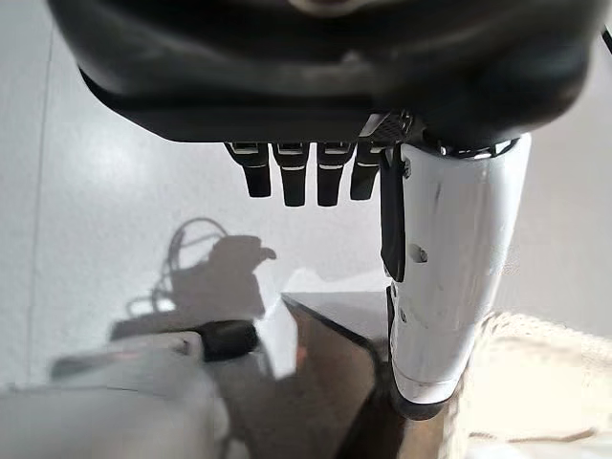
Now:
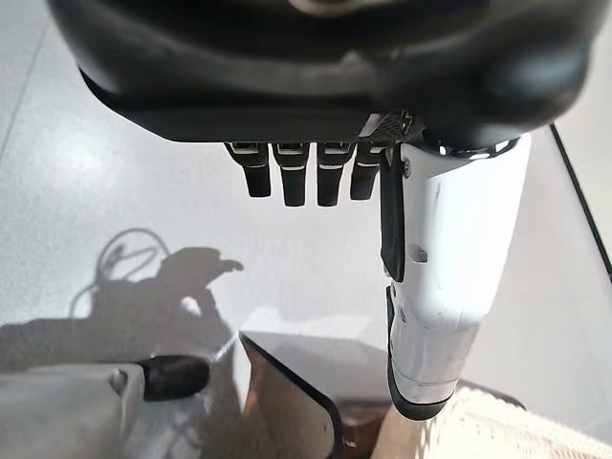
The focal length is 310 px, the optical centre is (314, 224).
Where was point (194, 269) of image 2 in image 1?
[230, 241]
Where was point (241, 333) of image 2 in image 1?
[283, 295]
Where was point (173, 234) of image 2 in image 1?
[206, 211]
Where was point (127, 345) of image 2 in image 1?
[183, 316]
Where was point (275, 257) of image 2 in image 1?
[306, 221]
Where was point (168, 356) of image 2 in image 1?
[221, 321]
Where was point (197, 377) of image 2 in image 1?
[248, 337]
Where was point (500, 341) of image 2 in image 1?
[553, 279]
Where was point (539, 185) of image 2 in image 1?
[591, 104]
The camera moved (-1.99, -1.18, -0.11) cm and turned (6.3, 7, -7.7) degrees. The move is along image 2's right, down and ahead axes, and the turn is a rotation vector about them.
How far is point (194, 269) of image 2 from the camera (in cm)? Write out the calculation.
Match in image 1: (230, 241)
Lens distortion: small
Corrected for the turn = (230, 241) rotated by (-6.3, -7, 7.7) degrees = (183, 262)
Parallax in x = 183 - 194 = -11 px
Pixels from centre = 183 - 314 = -131 px
Depth = (focal length * move right - pixels from centre * move ahead) / parallax = (310 * (-1.99) - (-131) * (-0.11)) / (-11) = (-616.9 - 14.41) / (-11) = -631.31 / (-11) = 57.4 cm
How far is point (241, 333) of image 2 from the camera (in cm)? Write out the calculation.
Match in image 1: (283, 295)
Lens distortion: small
Corrected for the turn = (283, 295) rotated by (-6.3, -7, 7.7) degrees = (230, 326)
Parallax in x = 230 - 241 = -11 px
Pixels from centre = 230 - 314 = -84 px
Depth = (focal length * move right - pixels from centre * move ahead) / parallax = (310 * (-1.99) - (-84) * (-0.11)) / (-11) = (-616.9 - 9.24) / (-11) = -626.14 / (-11) = 56.9 cm
